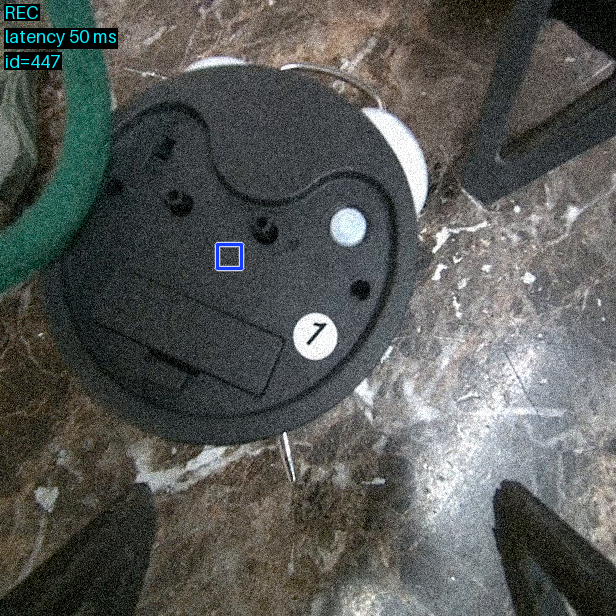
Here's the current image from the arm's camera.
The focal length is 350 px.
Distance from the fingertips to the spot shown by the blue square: 0.073 m.
